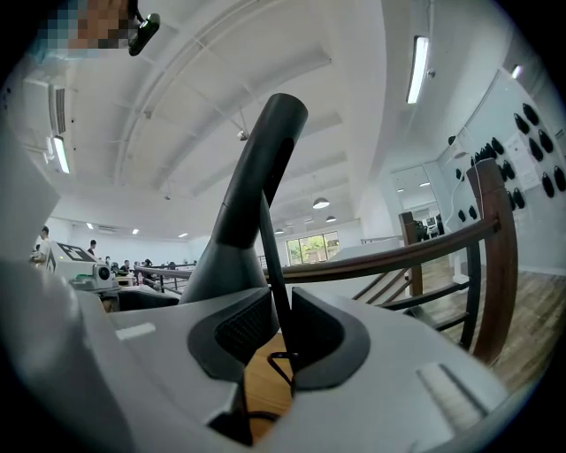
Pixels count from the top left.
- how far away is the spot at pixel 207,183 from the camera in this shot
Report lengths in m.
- 4.64m
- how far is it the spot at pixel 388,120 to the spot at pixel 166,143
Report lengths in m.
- 4.36m
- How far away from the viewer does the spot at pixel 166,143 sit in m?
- 2.44m
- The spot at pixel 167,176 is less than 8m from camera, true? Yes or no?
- yes
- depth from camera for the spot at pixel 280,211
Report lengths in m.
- 6.80m
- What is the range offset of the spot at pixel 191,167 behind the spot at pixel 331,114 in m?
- 0.99m
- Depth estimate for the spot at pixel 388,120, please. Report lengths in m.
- 1.04m
